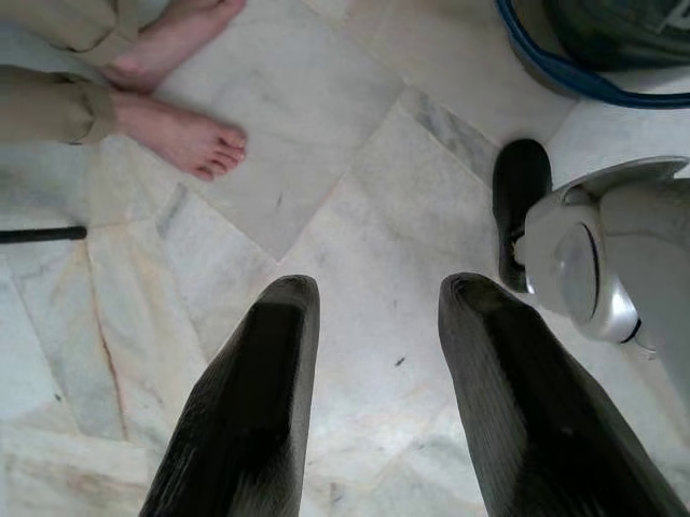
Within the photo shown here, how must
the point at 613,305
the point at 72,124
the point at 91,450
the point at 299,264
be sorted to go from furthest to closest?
the point at 91,450 > the point at 299,264 > the point at 72,124 > the point at 613,305

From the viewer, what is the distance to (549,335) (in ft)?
0.229

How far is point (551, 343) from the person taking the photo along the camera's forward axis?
6.8 cm

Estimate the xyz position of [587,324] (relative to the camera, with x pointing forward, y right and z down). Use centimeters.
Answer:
(25.9, 14.7, 4.4)

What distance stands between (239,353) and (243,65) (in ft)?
2.151

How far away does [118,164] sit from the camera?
70.9 cm

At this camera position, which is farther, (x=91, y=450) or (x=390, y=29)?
(x=91, y=450)

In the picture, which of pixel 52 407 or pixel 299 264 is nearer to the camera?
pixel 299 264

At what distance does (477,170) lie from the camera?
1.945 feet

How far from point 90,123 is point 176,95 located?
14.3 centimetres

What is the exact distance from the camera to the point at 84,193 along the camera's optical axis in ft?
2.412

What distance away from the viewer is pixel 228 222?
2.225 feet

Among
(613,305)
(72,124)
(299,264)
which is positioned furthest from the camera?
(299,264)

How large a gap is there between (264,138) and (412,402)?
454 mm

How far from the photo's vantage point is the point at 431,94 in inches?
23.29

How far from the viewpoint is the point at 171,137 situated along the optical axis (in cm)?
63.1

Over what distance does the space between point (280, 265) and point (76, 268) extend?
1.270 ft

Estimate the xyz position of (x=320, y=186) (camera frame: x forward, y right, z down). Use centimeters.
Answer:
(64.0, -3.4, -9.7)

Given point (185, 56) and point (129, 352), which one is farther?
point (129, 352)

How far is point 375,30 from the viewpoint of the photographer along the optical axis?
0.595 m

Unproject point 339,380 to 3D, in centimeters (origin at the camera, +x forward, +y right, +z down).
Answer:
(67.6, -0.8, 19.9)

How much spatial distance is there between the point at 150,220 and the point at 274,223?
21.5 centimetres

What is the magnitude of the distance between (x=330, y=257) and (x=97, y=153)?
1.403ft
